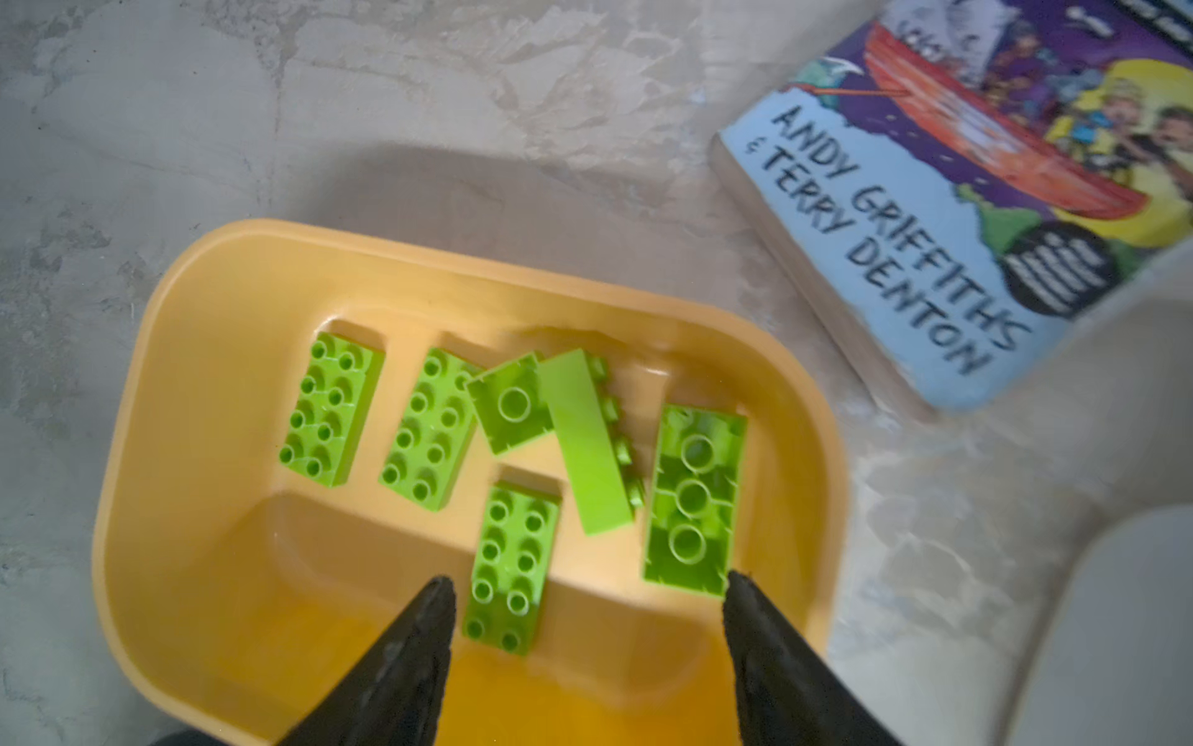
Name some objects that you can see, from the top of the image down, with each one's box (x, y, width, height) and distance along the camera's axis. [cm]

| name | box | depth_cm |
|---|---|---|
| orange plastic bin | [93, 221, 755, 525] | 18.8 |
| green toy brick | [278, 332, 106, 154] | 19.8 |
| green toy brick | [379, 348, 101, 163] | 18.8 |
| green toy brick | [539, 349, 105, 186] | 16.0 |
| green toy brick | [467, 353, 87, 102] | 17.7 |
| green toy brick | [643, 405, 104, 192] | 16.5 |
| green toy brick | [462, 483, 97, 172] | 18.5 |

